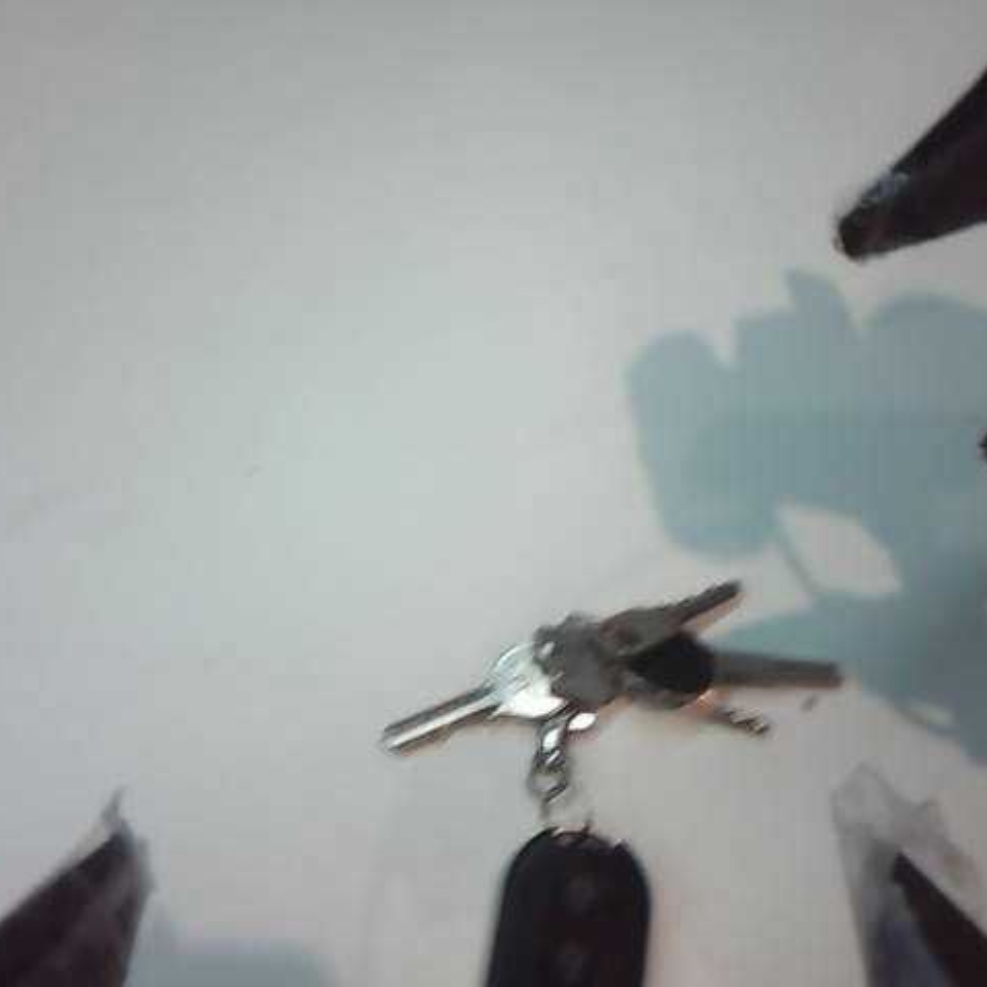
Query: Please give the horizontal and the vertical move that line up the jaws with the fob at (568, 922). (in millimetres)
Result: right by 5mm, then down by 107mm
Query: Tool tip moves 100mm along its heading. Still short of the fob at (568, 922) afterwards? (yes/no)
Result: no
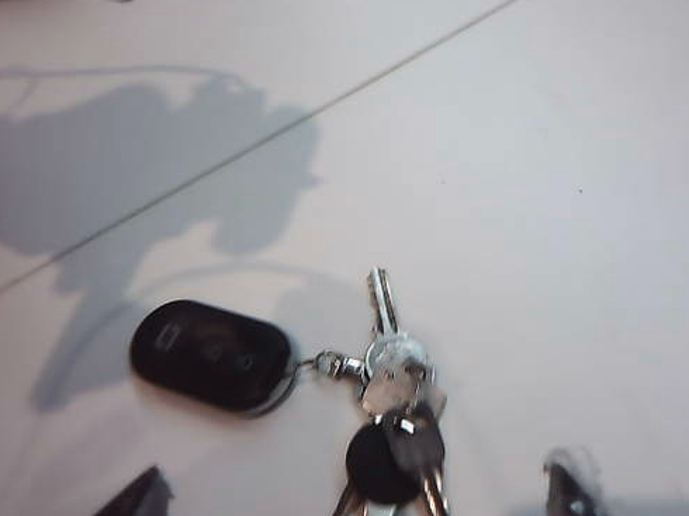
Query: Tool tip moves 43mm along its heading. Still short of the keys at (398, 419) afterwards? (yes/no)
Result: yes
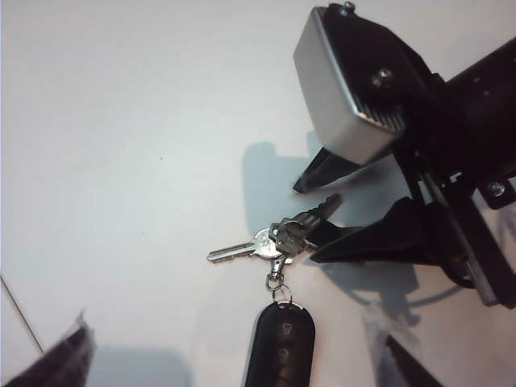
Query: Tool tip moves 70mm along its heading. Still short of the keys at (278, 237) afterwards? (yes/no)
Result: yes
